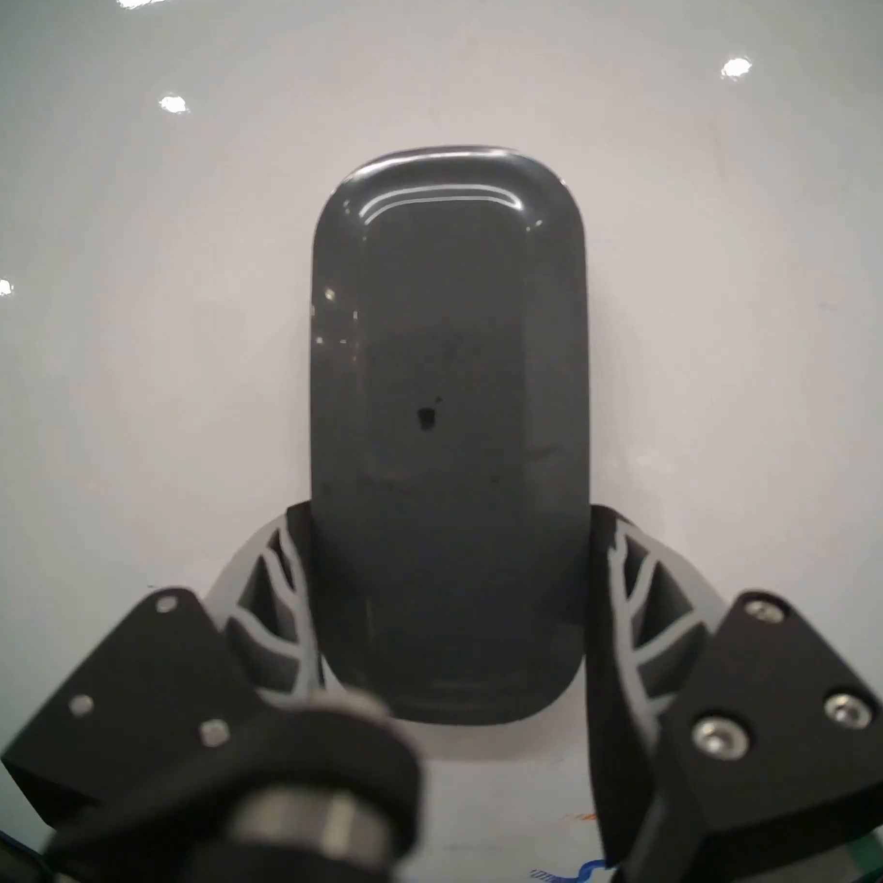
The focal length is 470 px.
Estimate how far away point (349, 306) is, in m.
0.096
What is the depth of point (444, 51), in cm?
11.4
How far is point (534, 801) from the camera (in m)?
0.115
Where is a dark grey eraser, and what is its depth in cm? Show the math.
Pixel: (447, 431)
Opposite edges: (449, 147), (451, 724)
Size in the image = √((451 − 449)² + (724 − 147)²) = 577 px
Actual size ≈ 12.5 cm
Depth = focal length × actual size / size in the image = 470 × 12.5 / 577 = 10.2 cm
